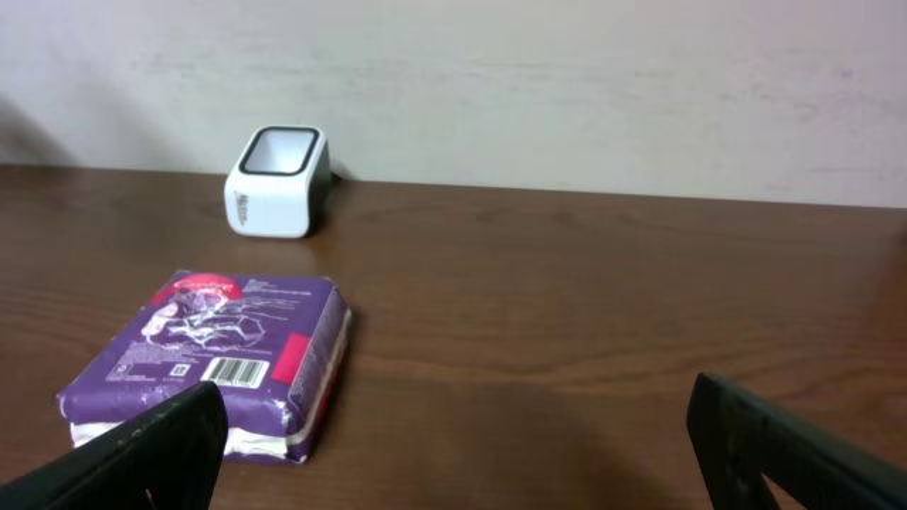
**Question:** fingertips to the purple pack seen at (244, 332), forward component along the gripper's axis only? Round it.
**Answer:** Roughly 15 centimetres

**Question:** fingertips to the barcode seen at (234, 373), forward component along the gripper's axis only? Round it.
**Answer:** Roughly 12 centimetres

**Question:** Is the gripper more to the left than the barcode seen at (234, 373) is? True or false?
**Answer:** False

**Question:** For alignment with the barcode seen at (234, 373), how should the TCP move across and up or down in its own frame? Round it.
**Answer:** 11 centimetres to the left and 9 centimetres down

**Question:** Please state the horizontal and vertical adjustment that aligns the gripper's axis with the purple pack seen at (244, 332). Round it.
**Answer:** 12 centimetres to the left and 8 centimetres down

